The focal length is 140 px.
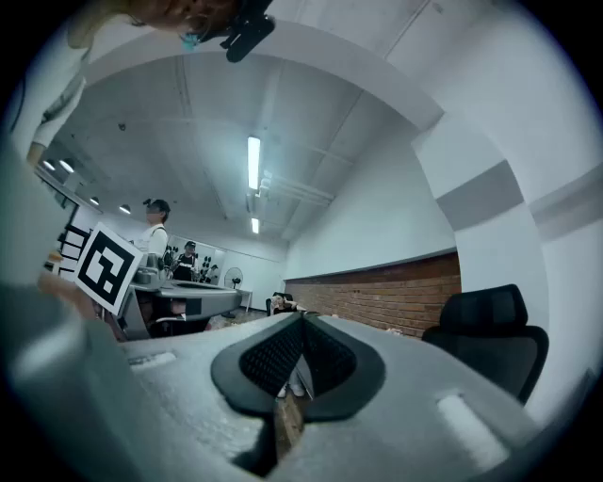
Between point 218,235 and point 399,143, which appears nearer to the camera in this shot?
point 399,143

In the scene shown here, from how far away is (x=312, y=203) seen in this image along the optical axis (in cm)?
330.6

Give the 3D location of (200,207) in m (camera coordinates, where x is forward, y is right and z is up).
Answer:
(4.364, -3.657, 1.190)

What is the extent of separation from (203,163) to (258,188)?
1.452 m

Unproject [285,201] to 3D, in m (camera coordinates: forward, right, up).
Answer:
(3.413, -0.430, 0.961)

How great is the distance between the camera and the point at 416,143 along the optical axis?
2.280ft

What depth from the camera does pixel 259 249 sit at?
18.178 feet

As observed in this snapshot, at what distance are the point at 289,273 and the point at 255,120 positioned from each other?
407.7cm

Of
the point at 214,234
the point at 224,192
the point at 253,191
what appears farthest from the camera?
the point at 214,234

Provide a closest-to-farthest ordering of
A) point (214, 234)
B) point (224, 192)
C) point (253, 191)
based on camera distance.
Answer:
point (253, 191), point (224, 192), point (214, 234)

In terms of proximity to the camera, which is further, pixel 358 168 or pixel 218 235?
pixel 218 235

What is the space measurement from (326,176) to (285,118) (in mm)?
1234

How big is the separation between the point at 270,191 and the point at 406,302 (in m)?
3.026

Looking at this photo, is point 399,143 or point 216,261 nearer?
point 399,143

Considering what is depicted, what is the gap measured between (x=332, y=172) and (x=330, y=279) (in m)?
1.856

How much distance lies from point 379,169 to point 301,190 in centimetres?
141.1

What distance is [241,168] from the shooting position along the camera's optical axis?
2.616 m

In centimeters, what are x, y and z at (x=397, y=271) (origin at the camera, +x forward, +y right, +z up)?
(107.7, 81.8, -26.7)

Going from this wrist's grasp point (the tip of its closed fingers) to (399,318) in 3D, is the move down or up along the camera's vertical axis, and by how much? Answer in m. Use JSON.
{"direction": "down", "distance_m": 0.559}

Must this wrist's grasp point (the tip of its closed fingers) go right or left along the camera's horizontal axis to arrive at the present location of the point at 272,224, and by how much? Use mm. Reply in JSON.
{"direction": "left", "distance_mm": 999}

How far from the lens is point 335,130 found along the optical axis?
1.677 meters

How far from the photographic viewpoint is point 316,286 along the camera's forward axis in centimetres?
265.3

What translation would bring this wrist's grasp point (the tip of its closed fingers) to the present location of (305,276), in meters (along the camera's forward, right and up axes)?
(2.888, 0.079, -0.716)

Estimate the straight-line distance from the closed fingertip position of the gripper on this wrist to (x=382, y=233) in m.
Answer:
1.321

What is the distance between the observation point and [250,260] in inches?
209.80

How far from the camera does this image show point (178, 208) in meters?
4.347

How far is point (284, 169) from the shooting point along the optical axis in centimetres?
251.4
